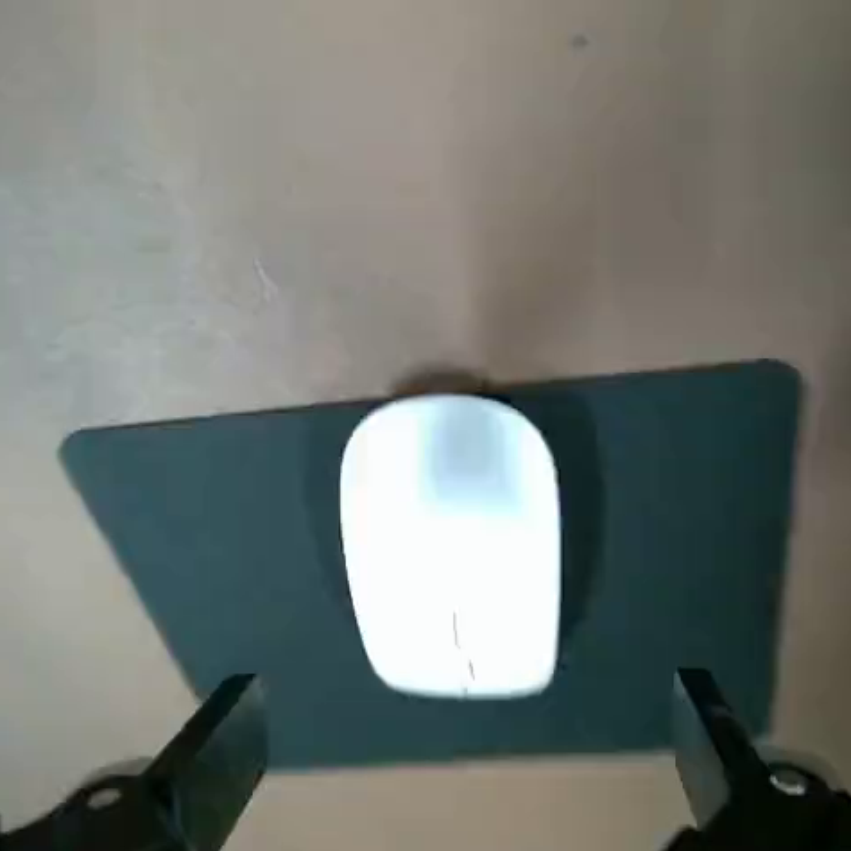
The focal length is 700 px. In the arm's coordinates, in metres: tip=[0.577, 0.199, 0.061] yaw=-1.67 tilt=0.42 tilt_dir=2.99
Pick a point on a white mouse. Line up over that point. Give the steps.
White mouse: at (448, 482)
Spot straight below the gripper: (485, 557)
Offset right in the image ≈ -0.008 m
Offset up in the image ≈ 0.024 m
Image right, in the arm's axes = (cos(yaw), sin(yaw)) = (cos(-1.67), sin(-1.67)) = (-0.099, -0.995)
Image up, in the arm's axes = (-sin(yaw), cos(yaw)) = (0.995, -0.099)
Move = offset right * image right + offset up * image up = -0.008 * (-0.099, -0.995) + 0.024 * (0.995, -0.099) = (0.025, 0.006) m
Target = tip + move = (0.577, 0.199) + (0.025, 0.006) = (0.602, 0.205) m
Distance to move = sqrt(0.025^2 + 0.006^2) = 0.026 m
Already lined up (within 0.02 m)? 0.026 >= 0.02, so no
